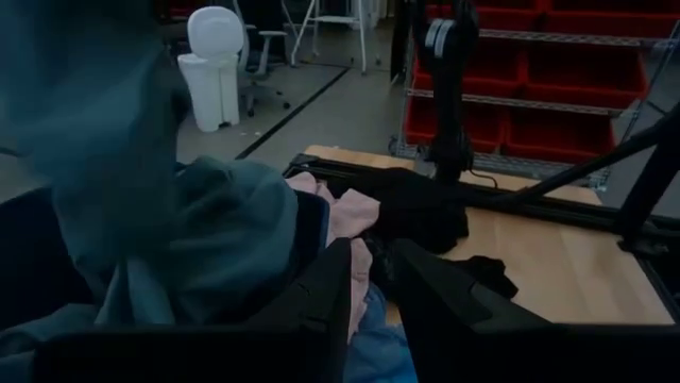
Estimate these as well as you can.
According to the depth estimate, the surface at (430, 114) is 218 centimeters from the camera.
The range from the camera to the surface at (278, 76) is 477 centimeters.
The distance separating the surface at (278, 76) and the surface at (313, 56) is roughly 121 centimeters.
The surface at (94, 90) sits 16 centimeters from the camera.
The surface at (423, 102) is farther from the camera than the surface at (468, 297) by 211 centimeters.
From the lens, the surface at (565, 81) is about 194 centimeters away.
